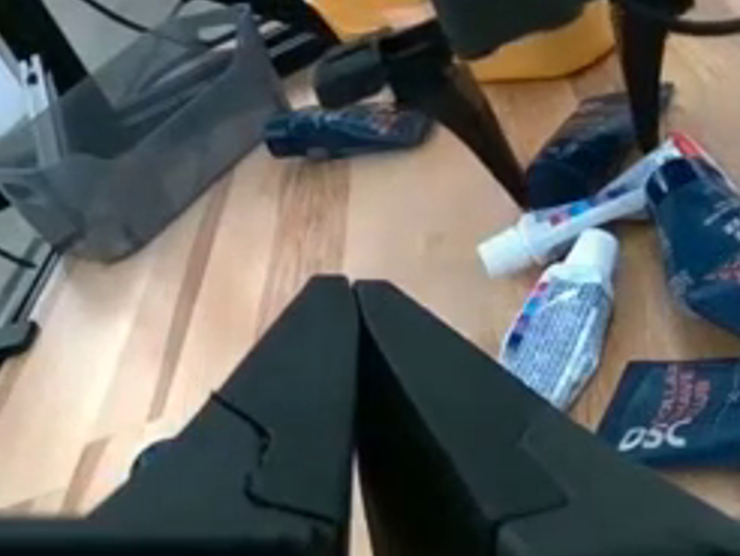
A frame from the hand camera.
**What does the grey bin at pixel (109, 163) measure across?
(A) 5 inches
(B) 8 inches**
(B) 8 inches

